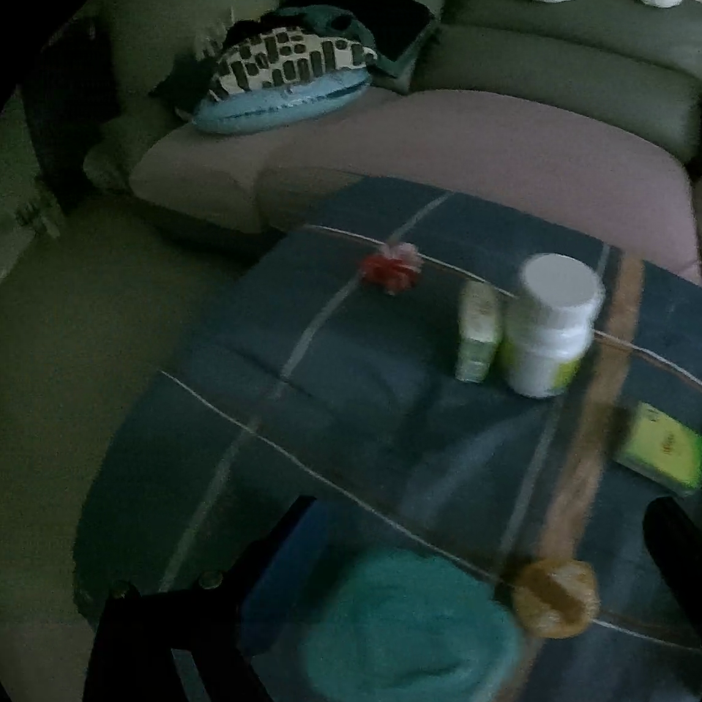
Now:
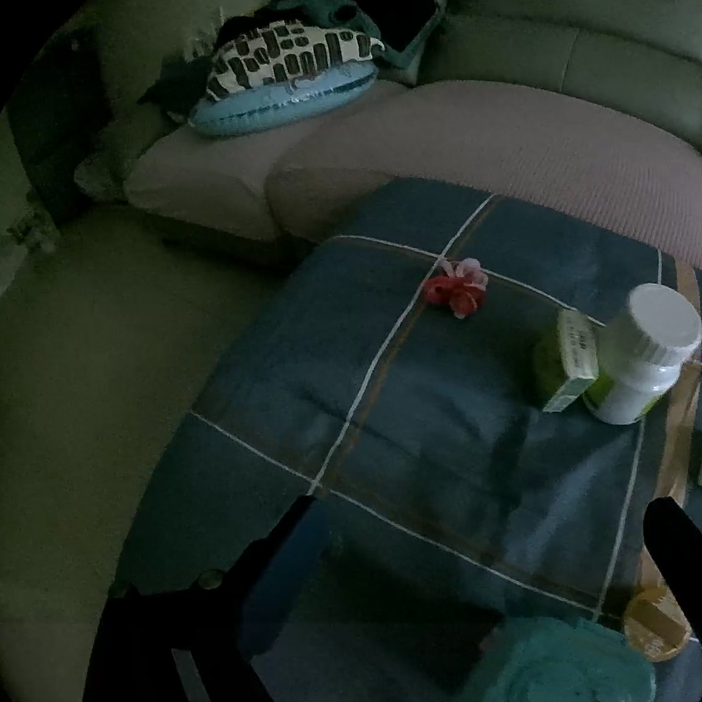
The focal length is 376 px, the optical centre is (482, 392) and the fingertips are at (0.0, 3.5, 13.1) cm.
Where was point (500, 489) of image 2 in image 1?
[406, 447]
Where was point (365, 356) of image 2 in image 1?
[303, 325]
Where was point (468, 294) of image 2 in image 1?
[401, 274]
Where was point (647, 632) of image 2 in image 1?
[541, 604]
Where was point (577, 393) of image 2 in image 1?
[483, 360]
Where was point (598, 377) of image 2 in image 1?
[501, 343]
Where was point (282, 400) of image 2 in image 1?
[230, 360]
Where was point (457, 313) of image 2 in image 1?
[389, 291]
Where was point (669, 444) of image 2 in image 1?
[585, 418]
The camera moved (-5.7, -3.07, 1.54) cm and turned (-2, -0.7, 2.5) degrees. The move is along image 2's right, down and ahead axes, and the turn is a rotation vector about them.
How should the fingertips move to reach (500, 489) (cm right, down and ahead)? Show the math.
Same point in image 1: (406, 447)
Lens distortion: small
Corrected for the turn = (406, 447) rotated by (2, 0.7, -2.5) degrees = (413, 437)
Shift in x = 413 - 500 = -87 px
Pixels from centre = 413 - 482 = -69 px
Depth = (focal length * move right - pixels from centre * move ahead) / shift = (376 * (-5.7) - (-69) * 1.54) / (-87) = (-2143.2 - (-106.26)) / (-87) = -2036.94 / (-87) = 23.4 cm
Right of the camera = (x - centre x) * depth / focal length = (500 - 482) * 23.4 / 376 = 1.1 cm
Down from the camera = (y - centre y) * depth / focal length = (489 - 392) * 23.4 / 376 = 6.0 cm
From the fingertips = (right, down, depth) - fingertips = (1.1, 6.0, 23.4) - (0.0, 3.5, 13.1) = (1.1, 2.5, 10.3) cm
Would closing now pinch that exact spot? no
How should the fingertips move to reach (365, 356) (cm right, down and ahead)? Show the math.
Same point in image 1: (303, 325)
Lens distortion: too large to triangulate
Depth ≈ 25.9 cm
Right of the camera ≈ -8.4 cm
Down from the camera ≈ -2.6 cm
From the fingertips = (right, down, depth) - fingertips = (-8.4, -2.6, 25.9) - (0.0, 3.5, 13.1) = (-8.4, -6.1, 12.8) cm
Would closing now pinch that exact spot? no
